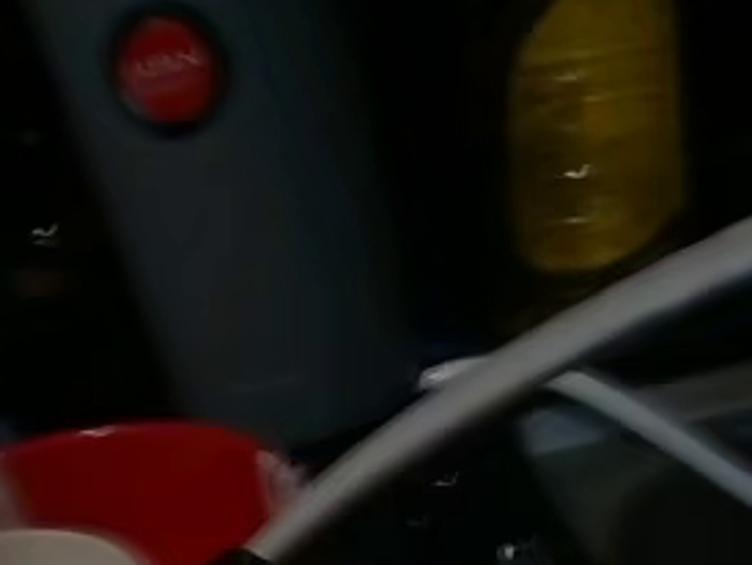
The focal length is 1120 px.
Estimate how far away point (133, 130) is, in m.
0.395
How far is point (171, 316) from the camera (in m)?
0.436
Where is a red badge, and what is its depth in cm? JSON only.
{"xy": [168, 58], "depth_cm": 38.3}
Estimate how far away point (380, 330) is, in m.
0.447
